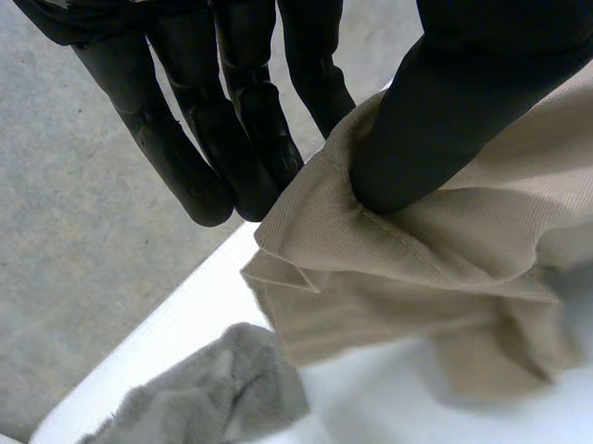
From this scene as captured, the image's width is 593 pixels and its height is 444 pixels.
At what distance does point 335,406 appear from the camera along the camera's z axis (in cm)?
31.9

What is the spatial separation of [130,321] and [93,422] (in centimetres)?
17.1

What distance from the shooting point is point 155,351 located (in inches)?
21.91

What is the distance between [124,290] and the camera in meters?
0.628

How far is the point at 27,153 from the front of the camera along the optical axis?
0.519 m

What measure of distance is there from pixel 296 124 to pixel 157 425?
576mm

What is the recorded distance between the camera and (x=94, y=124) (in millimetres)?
555

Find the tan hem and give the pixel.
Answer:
(371, 240)

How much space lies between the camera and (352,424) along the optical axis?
30.3 cm

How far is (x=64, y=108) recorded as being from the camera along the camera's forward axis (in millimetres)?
530

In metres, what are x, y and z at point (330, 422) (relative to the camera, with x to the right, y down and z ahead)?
(0.028, 0.171, 0.312)

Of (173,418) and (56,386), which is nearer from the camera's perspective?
(173,418)

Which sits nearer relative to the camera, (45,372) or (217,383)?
(217,383)

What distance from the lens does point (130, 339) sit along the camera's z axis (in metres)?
0.627

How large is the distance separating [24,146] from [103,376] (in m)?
0.375

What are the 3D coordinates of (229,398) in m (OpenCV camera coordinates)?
(-0.067, 0.171, 0.356)

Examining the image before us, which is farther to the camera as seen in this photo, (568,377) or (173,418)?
(173,418)

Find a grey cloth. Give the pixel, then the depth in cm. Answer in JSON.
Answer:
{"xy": [203, 398], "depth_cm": 35.2}

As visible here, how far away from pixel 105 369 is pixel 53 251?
21.4cm
